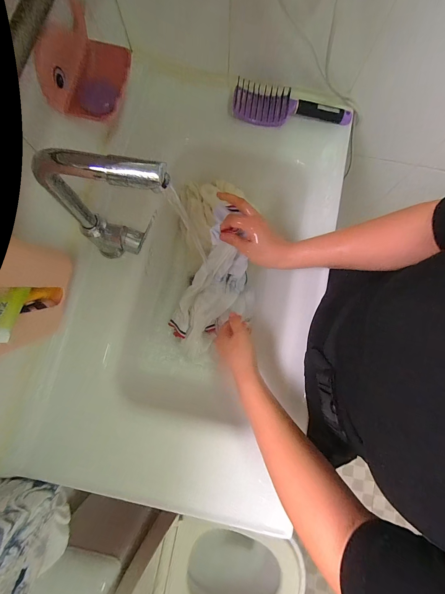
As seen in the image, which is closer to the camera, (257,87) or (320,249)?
(320,249)

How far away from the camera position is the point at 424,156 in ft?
2.147

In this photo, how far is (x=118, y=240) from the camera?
443 millimetres

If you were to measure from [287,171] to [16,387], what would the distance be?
639 millimetres

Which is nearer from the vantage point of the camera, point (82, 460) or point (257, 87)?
point (82, 460)

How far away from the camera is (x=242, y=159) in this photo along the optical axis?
568 millimetres

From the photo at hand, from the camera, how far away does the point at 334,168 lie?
1.770ft

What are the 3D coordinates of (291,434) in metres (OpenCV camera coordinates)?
(0.086, 0.173, 0.334)

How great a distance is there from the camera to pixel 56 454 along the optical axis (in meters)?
0.429

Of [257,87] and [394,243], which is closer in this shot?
[394,243]

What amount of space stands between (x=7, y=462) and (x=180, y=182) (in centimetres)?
58.9

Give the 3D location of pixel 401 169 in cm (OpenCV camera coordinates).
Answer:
(47.2, -33.5, 70.1)

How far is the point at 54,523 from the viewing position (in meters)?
0.438

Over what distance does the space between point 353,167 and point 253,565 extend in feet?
4.173

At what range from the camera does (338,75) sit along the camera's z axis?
540 millimetres

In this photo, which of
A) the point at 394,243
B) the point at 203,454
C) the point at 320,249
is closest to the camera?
the point at 394,243

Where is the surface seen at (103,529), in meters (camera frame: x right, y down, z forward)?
(-0.301, 0.586, 0.670)

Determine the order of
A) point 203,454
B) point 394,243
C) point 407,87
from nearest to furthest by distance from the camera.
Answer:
point 394,243 < point 203,454 < point 407,87

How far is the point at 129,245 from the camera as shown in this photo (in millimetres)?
450

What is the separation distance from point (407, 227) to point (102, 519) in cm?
93.4

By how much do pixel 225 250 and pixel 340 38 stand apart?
1.410 feet

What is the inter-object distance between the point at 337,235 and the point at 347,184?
48.2cm

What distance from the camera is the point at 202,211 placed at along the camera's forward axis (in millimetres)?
568
